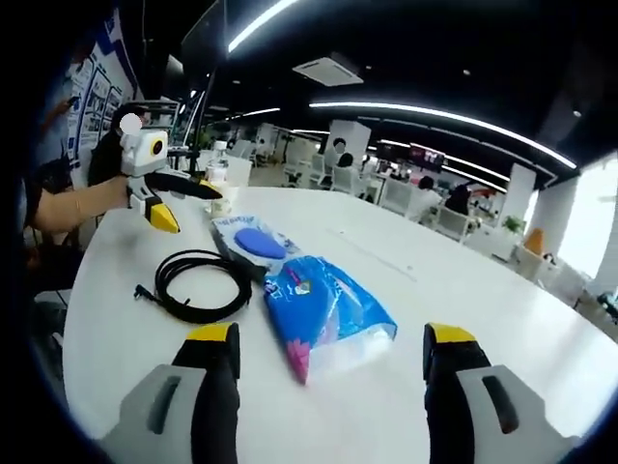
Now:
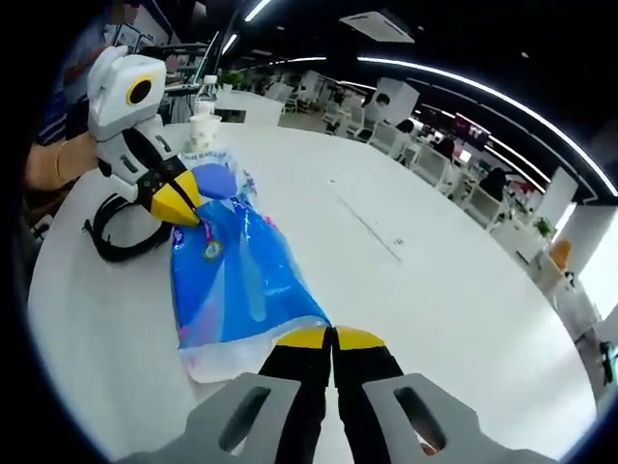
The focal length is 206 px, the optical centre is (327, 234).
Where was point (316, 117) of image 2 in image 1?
[275, 170]
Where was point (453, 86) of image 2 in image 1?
[403, 117]
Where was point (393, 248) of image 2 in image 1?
[408, 273]
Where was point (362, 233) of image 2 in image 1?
[384, 267]
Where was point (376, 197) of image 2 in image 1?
[376, 239]
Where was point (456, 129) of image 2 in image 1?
[412, 158]
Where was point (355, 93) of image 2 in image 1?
[309, 140]
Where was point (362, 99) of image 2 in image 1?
[317, 145]
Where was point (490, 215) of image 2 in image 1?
[459, 229]
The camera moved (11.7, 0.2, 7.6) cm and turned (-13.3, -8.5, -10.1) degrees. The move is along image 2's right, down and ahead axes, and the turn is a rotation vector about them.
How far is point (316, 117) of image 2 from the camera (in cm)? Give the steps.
Match in image 1: (275, 170)
Lens distortion: too large to triangulate
Depth ≈ 475.6 cm
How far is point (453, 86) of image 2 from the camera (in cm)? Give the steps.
Match in image 1: (403, 117)
Lens distortion: too large to triangulate
Depth ≈ 307.3 cm
